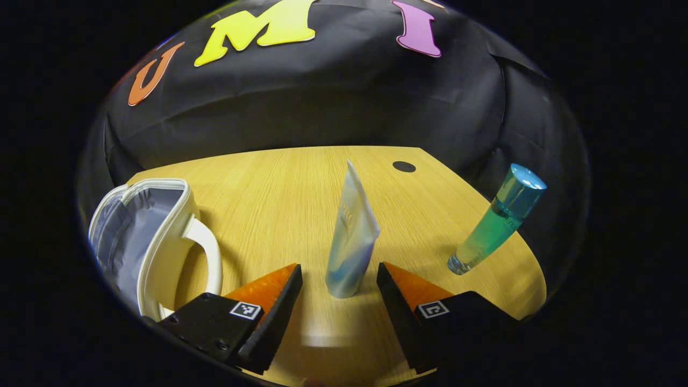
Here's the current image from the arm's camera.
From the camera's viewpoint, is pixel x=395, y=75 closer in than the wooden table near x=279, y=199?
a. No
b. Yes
a.
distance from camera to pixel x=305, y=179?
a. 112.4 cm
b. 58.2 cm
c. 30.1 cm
c.
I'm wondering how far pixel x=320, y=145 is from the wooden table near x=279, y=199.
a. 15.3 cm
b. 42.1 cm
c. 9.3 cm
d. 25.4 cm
d.
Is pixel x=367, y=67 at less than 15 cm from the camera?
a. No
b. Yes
a.
